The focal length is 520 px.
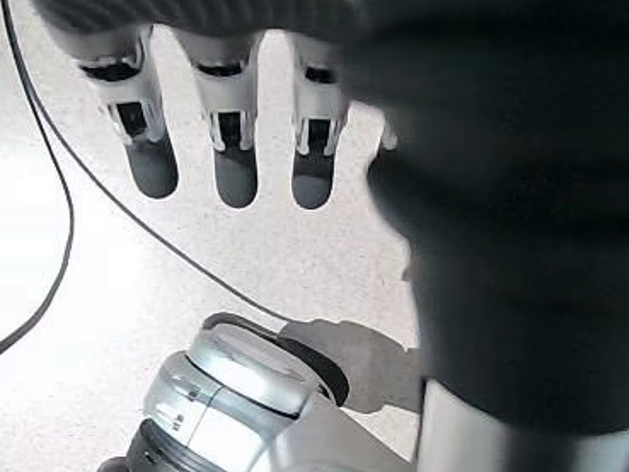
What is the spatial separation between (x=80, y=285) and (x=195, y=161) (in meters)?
0.208

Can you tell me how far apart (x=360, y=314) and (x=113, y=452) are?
35.5cm

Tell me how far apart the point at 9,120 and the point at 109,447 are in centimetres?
39.9

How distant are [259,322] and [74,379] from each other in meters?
0.237

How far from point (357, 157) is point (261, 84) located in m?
0.150

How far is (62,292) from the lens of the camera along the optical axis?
23.81 inches

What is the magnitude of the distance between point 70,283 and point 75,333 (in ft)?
0.195

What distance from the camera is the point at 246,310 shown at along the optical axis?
64.4cm

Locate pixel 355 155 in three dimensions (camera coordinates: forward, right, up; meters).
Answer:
(0.713, 0.049, 0.097)

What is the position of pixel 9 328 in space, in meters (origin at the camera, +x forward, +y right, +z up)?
(0.589, -0.363, -0.107)

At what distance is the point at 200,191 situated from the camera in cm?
67.0

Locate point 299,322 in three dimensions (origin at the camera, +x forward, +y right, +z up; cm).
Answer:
(66.1, -2.0, -11.0)

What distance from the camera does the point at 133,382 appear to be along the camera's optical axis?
1.980 ft

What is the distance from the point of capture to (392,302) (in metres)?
0.684

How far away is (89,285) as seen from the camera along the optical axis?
0.611 m

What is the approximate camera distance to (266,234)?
2.214 feet

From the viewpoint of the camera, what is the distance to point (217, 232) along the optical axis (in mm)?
664

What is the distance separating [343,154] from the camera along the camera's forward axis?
0.711 meters
